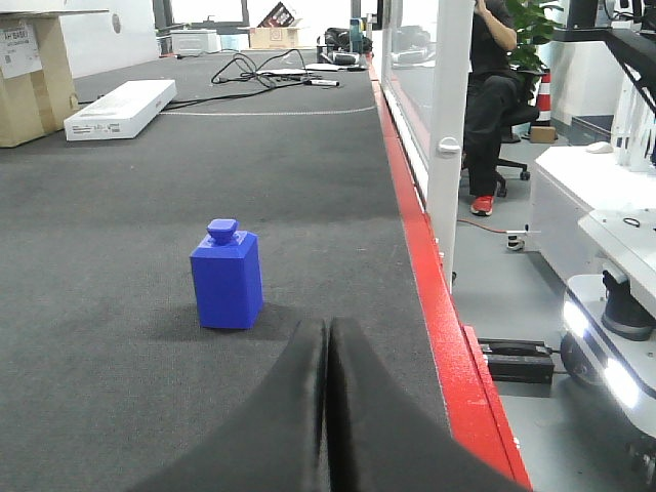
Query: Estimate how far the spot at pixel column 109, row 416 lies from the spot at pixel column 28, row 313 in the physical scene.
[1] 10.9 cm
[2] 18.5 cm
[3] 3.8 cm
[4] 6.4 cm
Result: 2
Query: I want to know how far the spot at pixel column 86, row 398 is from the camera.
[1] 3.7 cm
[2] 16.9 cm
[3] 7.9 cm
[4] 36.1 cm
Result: 4
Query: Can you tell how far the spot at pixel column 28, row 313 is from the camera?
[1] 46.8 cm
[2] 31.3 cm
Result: 1
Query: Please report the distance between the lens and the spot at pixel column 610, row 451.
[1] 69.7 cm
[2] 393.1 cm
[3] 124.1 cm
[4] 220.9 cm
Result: 3
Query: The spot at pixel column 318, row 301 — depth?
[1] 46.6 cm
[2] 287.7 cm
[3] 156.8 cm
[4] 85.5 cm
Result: 1
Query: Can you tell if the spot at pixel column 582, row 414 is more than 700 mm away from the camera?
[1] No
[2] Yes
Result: 2
